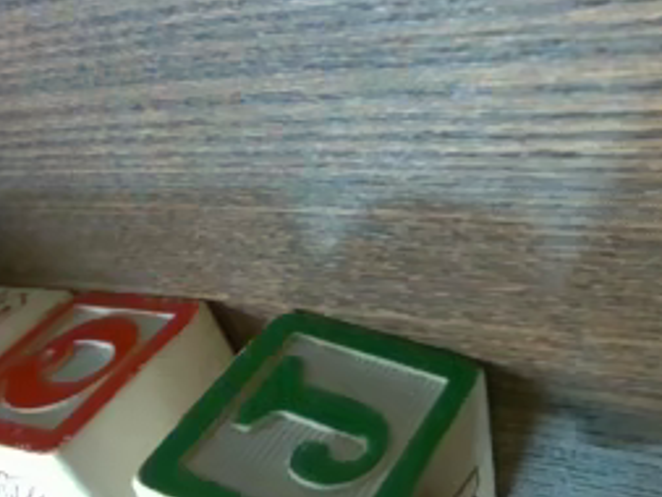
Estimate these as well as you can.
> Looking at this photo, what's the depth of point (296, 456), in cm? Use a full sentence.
The depth of point (296, 456) is 9.4 centimetres.
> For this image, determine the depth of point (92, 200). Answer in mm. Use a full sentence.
From the lens, point (92, 200) is about 123 millimetres away.
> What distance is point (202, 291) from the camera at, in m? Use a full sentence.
Looking through the camera, point (202, 291) is about 0.121 metres away.
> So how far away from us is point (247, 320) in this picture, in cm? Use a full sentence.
In camera coordinates, point (247, 320) has a depth of 12.0 centimetres.
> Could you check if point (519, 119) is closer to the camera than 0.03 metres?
no
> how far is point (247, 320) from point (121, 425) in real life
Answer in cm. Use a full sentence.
Point (247, 320) lies at a distance from point (121, 425) of about 2.1 centimetres.
